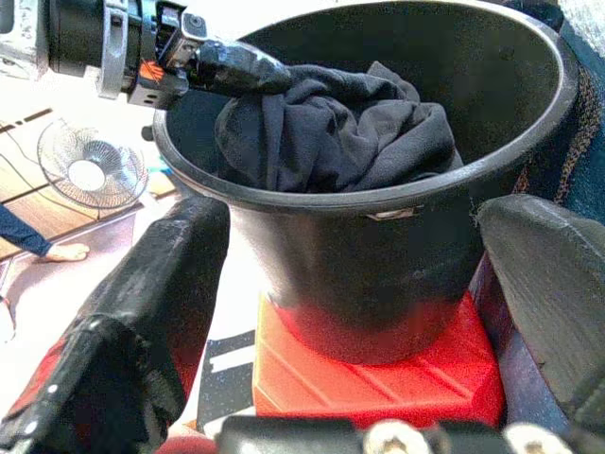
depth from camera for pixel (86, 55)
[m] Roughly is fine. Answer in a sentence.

It's roughly 0.21 m from the lens.

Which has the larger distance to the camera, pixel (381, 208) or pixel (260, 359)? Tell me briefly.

Pixel (260, 359), by depth.

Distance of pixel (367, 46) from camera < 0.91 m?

Yes

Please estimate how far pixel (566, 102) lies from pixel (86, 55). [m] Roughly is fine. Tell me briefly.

Just about 0.26 m.

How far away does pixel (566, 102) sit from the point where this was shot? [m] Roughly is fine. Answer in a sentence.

I'd estimate 0.21 m.

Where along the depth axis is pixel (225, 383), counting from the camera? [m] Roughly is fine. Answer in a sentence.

The depth is 0.98 m.

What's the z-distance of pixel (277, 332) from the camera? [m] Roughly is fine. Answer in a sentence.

It's 0.48 m away.

